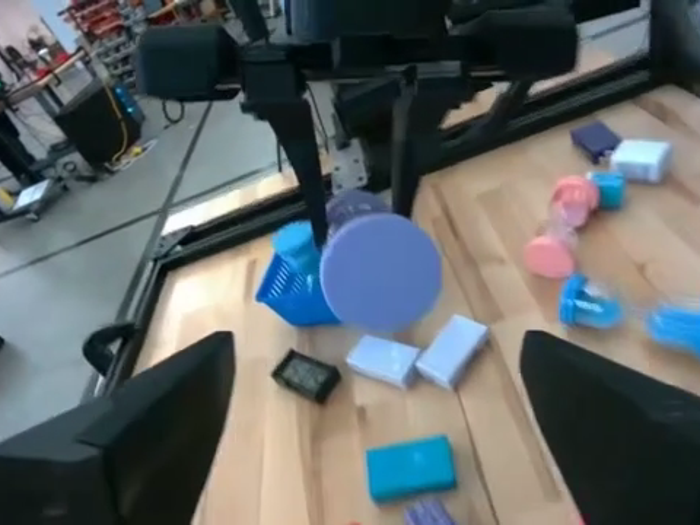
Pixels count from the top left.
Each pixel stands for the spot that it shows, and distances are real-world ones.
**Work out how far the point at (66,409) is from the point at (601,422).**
7.5 ft

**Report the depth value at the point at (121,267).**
8.8 ft

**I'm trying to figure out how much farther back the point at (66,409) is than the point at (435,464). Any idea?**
5.2 ft

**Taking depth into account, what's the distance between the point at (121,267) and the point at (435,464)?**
8.9 ft

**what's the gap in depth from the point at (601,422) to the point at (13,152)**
12.4 ft

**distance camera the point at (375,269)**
0.6 ft

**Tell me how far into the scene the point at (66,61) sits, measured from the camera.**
14.5 ft

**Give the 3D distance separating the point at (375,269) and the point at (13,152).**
15.6 ft

